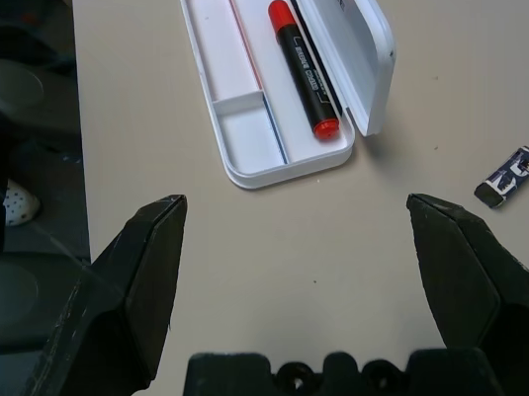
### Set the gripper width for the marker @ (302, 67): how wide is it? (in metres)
0.017

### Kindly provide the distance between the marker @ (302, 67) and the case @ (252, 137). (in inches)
2.4

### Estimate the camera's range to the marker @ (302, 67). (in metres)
0.269

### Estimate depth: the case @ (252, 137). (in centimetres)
26.3

